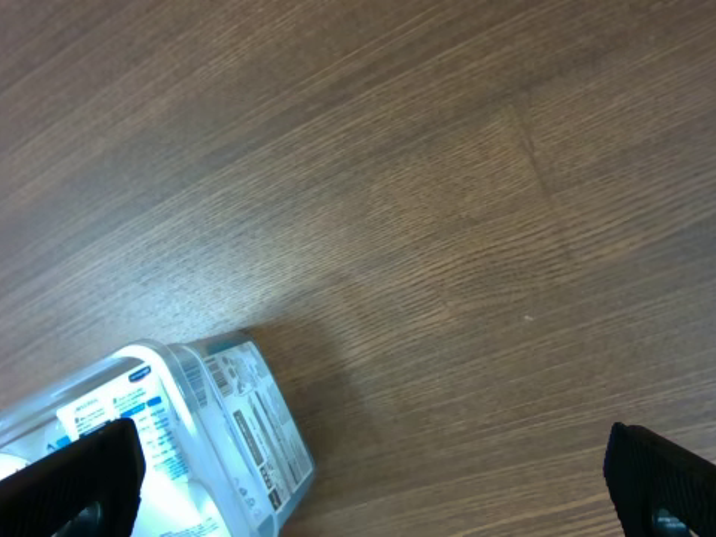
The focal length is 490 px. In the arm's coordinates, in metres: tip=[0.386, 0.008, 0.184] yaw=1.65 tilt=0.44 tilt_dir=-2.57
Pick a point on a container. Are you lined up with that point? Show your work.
Container: at (230, 464)
Going straight down, the gripper lands at: (461, 313)
Error right in the image ≈ -0.107 m
Error up in the image ≈ -0.069 m
Image right, in the arm's axes = (cos(yaw), sin(yaw)) = (cos(1.65), sin(1.65)) = (-0.079, 0.997)
Image up, in the arm's axes = (-sin(yaw), cos(yaw)) = (-0.997, -0.079)
Move = error right * image right + error up * image up = -0.107 * (-0.079, 0.997) + (-0.069) * (-0.997, -0.079) = (0.077, -0.101) m
New position = tip + move = (0.386, 0.008) + (0.077, -0.101) = (0.463, -0.093) m
Distance to move = sqrt(0.077^2 + (-0.101)^2) = 0.127 m
Lined up (within 0.02 m)? 0.127 >= 0.02, so no
